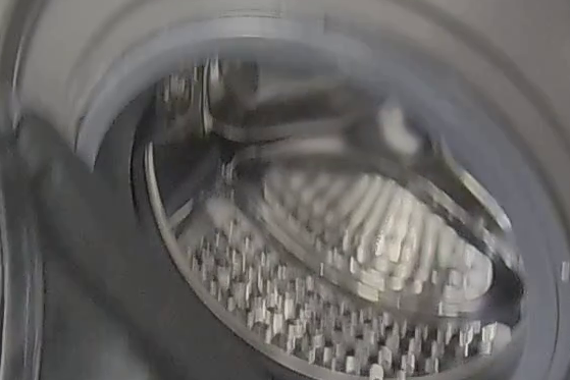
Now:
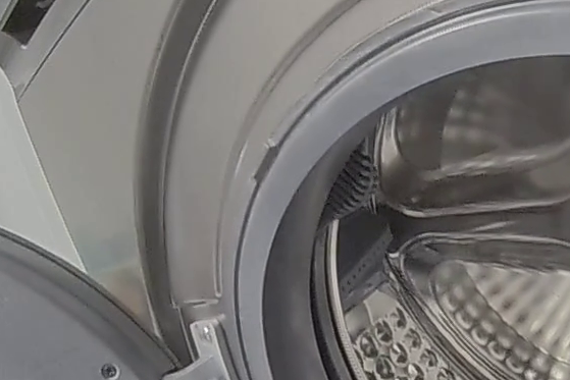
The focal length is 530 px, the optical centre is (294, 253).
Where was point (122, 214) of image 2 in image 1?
out of view
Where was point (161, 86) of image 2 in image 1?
[4, 68]
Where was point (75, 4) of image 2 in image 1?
out of view
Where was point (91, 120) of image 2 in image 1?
out of view
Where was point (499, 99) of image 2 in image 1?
hidden
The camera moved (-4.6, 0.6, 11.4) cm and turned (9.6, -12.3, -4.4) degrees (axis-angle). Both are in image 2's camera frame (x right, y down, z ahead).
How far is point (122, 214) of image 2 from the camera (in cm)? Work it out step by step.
In image 1: out of view, so can't triangulate
Estimated depth ≈ 31.5 cm
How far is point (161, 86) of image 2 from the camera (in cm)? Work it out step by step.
In image 1: (4, 68)
Lens distortion: too large to triangulate
Estimated depth ≈ 24.9 cm
